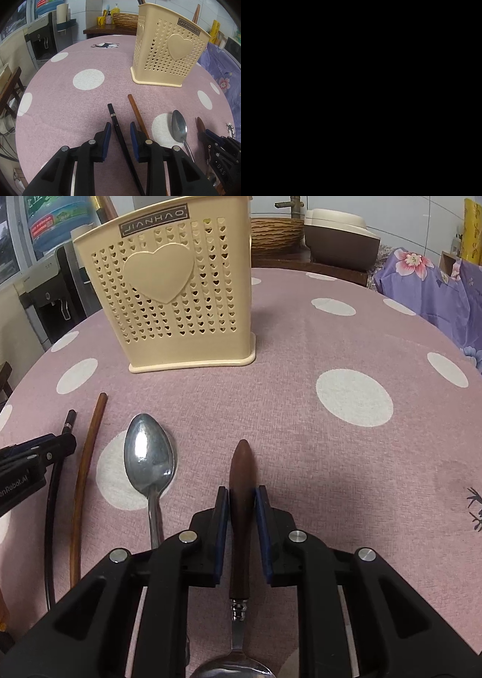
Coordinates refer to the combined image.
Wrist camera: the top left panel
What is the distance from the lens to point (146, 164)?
100 millimetres

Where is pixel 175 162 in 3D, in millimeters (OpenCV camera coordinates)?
(40, 45, 47)

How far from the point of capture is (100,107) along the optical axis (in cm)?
14.7

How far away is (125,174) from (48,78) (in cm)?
26.0

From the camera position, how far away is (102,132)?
98 millimetres

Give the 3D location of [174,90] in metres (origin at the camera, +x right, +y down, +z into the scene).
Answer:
(0.126, -0.025, 0.188)

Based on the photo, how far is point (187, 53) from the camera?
119mm

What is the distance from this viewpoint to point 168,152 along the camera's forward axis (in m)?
0.060

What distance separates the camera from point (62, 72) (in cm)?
19.5

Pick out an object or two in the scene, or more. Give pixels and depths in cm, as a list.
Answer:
- black chopstick (119, 132): 12.0 cm

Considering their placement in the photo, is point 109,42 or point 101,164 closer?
point 101,164

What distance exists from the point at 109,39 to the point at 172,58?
332mm

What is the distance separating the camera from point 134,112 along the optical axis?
144 millimetres

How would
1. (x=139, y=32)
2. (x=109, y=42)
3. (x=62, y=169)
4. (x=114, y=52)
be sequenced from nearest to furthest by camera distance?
(x=62, y=169), (x=139, y=32), (x=114, y=52), (x=109, y=42)

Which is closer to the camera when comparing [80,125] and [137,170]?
[137,170]

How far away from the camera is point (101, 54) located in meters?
0.253

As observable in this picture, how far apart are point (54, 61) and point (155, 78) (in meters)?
0.310

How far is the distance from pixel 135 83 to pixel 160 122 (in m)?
0.093
